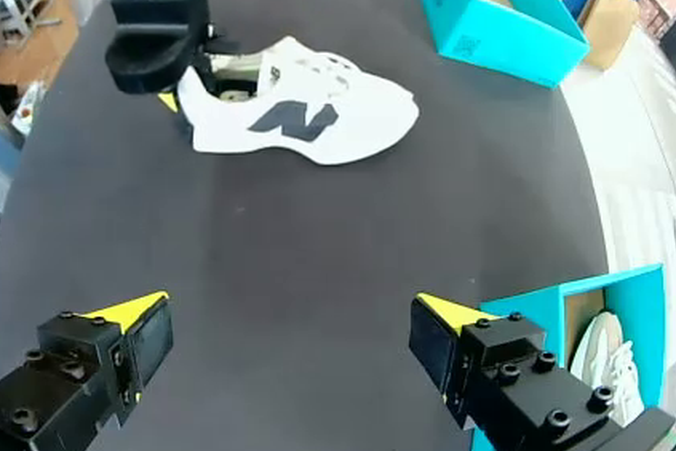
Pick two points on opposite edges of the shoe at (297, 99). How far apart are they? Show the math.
Real size: about 12.1 cm
Edges: (293, 150), (303, 46)
Size in the image = sqrt((303 - 293)^2 + (150 - 46)^2) = 104 px
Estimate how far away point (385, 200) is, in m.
0.402
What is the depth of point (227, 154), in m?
0.408
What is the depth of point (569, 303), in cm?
34.4
